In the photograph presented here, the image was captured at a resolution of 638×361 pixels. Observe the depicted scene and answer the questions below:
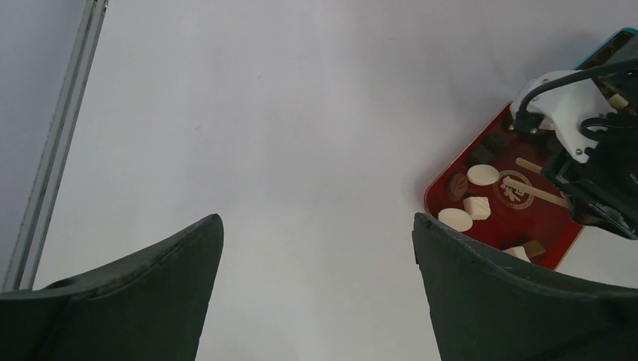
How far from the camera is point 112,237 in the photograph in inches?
14.48

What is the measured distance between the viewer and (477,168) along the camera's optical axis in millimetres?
416

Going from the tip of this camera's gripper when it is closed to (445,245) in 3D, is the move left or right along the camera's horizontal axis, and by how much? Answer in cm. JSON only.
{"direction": "right", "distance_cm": 4.4}

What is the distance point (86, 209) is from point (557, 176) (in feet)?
1.631

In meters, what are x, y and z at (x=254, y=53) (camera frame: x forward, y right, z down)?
(0.480, -0.098, -0.192)

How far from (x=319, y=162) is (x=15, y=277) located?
0.378 m

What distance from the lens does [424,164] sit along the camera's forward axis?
428 mm

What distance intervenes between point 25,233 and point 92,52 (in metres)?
0.274

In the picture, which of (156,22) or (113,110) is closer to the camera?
(113,110)

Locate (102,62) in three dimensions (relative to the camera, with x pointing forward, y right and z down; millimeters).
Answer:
(458, -312, -170)

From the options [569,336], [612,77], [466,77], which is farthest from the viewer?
[466,77]

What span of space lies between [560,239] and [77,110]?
0.652 metres

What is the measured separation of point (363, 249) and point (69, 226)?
0.342 meters

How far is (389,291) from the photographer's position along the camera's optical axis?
0.364 meters

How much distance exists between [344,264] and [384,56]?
0.319 m

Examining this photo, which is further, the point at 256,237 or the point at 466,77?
the point at 466,77

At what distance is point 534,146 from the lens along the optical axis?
447 millimetres

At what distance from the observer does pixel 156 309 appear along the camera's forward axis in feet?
0.288

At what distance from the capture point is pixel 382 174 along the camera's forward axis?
418 millimetres

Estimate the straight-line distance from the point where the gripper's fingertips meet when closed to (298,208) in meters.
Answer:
0.246

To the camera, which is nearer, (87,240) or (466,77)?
(87,240)

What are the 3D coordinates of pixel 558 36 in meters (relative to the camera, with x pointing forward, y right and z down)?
(0.535, 0.398, -0.243)

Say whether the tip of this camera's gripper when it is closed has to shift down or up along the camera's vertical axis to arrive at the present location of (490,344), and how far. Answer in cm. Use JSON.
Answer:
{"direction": "down", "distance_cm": 2.4}

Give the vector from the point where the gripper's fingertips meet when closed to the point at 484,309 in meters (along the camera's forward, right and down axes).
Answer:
(-0.065, 0.045, 0.016)

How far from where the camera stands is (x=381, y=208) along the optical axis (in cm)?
40.1

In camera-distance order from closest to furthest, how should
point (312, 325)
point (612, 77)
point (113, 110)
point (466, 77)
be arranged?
point (612, 77) < point (312, 325) < point (113, 110) < point (466, 77)

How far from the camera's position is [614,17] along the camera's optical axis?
0.561m
